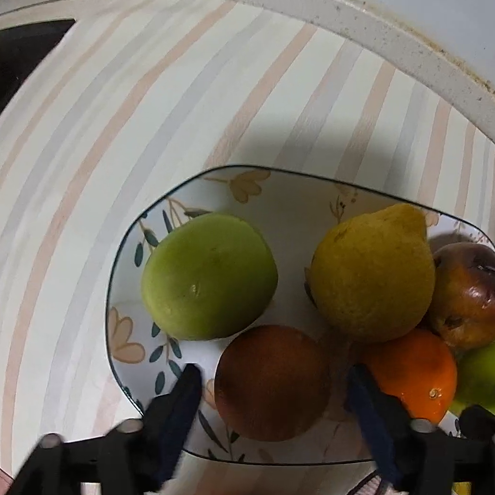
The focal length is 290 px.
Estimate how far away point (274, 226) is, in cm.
16.1
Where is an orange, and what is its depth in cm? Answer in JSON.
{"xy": [413, 368], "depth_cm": 12.4}
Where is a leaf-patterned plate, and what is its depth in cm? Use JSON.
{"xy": [291, 207], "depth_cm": 15.7}
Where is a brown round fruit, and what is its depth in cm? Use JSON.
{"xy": [270, 381], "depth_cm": 10.6}
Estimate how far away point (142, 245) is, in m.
0.137
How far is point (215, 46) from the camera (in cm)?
16.7
